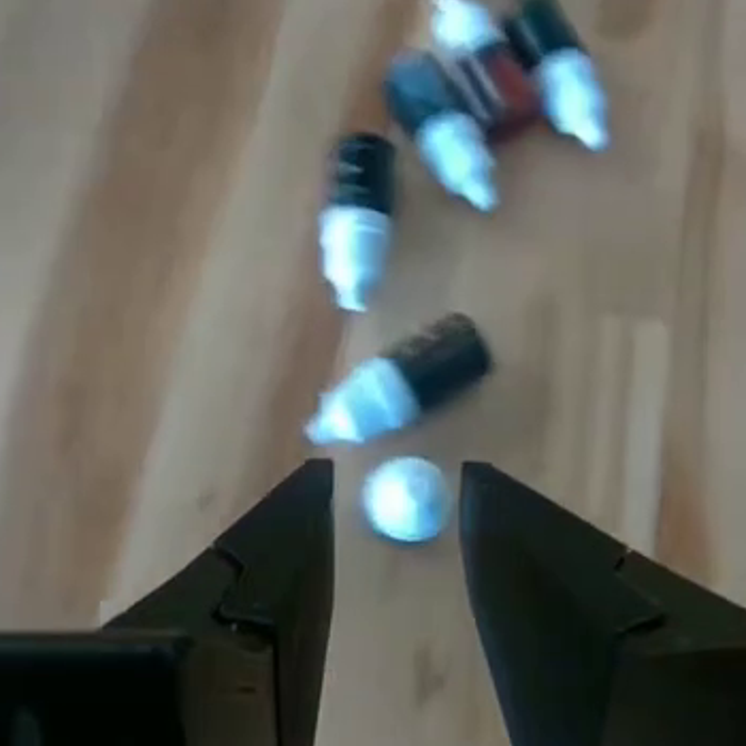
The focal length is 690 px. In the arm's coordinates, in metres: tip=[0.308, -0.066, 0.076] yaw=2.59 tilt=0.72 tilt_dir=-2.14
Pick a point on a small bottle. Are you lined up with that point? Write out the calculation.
Small bottle: pixel (431, 367)
Where the gripper would land, going straight down: (380, 555)
Gap right in the image ≈ 0.013 m
Gap up in the image ≈ 0.044 m
Image right, in the arm's axes = (cos(yaw), sin(yaw)) = (cos(2.59), sin(2.59)) = (-0.852, 0.524)
Image up, in the arm's axes = (-sin(yaw), cos(yaw)) = (-0.524, -0.852)
Move = gap right × image right + gap up × image up = 0.013 × (-0.852, 0.524) + 0.044 × (-0.524, -0.852) = (-0.034, -0.031) m
New position = tip + move = (0.308, -0.066) + (-0.034, -0.031) = (0.274, -0.097) m
Length of the move = √((-0.034)² + (-0.031)²) = 0.046 m
Lined up (within 0.02 m)? 0.046 ≥ 0.02, so no
